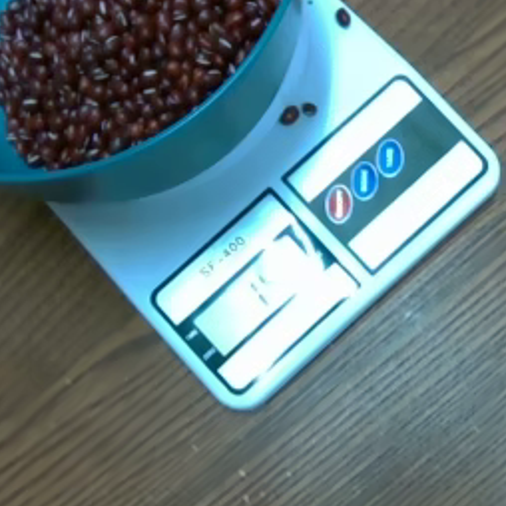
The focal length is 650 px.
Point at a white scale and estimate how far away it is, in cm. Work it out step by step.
Location: (255, 255)
Opposite edges: (143, 316), (416, 71)
Size in pixels = √((416 - 143)² + (316 - 71)²) = 367 px
Real size ≈ 15.2 cm
Depth = focal length × real size / size in pixels = 650 × 15.2 / 367 = 26.9 cm
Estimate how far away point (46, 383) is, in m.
0.284
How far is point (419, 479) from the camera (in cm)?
26.3
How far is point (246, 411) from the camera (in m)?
0.274
